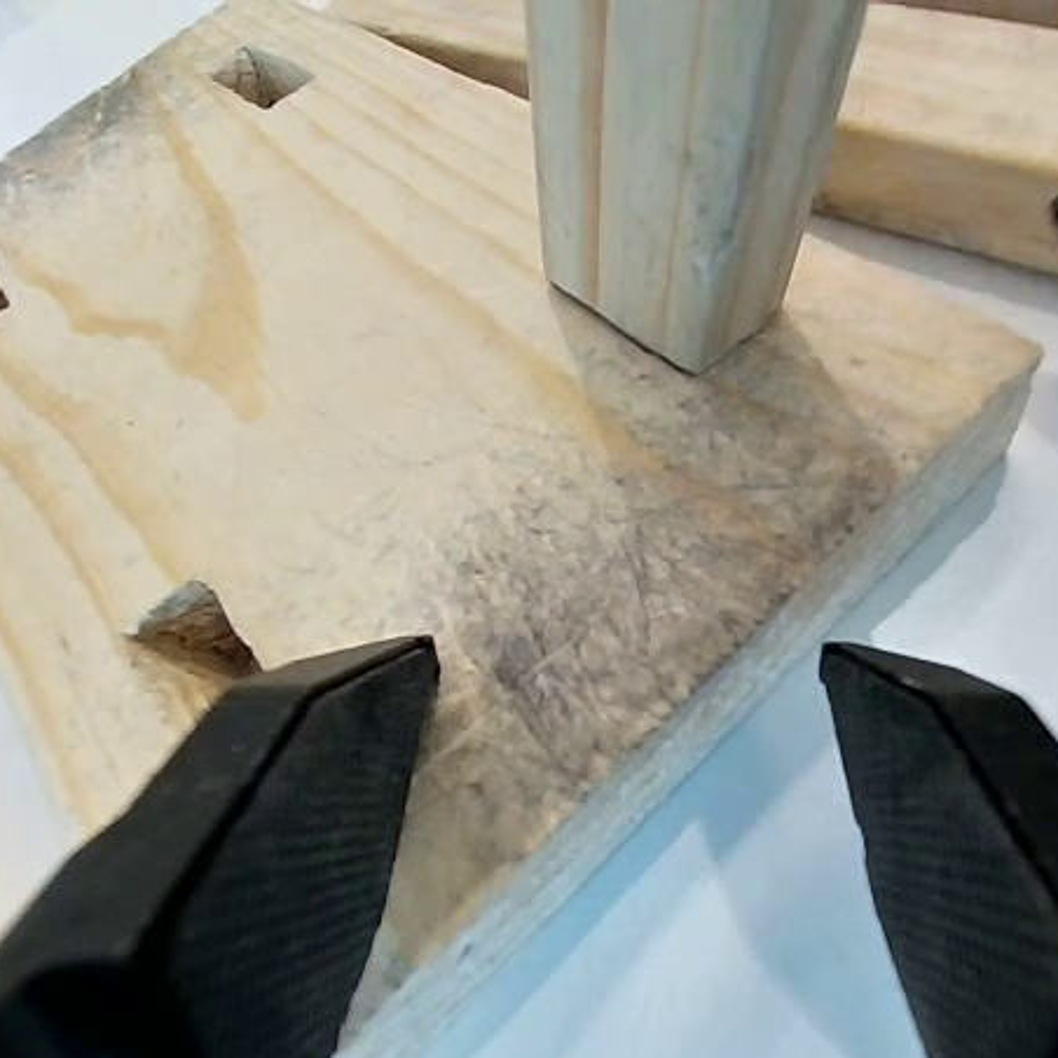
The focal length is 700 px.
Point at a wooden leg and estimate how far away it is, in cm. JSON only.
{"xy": [682, 111], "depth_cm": 9.4}
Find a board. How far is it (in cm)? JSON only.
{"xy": [239, 340], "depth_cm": 13.4}
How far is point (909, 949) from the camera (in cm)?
7.2
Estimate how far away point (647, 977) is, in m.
0.10
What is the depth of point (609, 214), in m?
0.11
